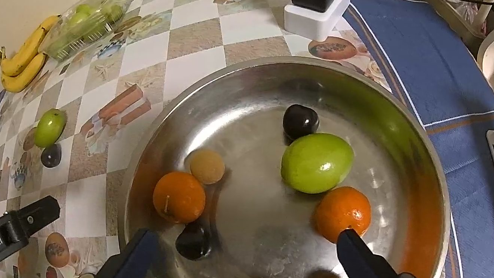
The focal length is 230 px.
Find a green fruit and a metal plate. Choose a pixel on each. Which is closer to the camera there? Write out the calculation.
Green fruit: at (317, 160), depth ≈ 13.3 cm
Metal plate: at (269, 248), depth ≈ 15.4 cm
Comparison: 13.3 < 15.4
Answer: green fruit
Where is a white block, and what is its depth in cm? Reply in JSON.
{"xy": [315, 25], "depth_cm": 19.1}
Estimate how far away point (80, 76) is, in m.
0.255
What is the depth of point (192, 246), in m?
0.144
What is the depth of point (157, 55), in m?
0.234
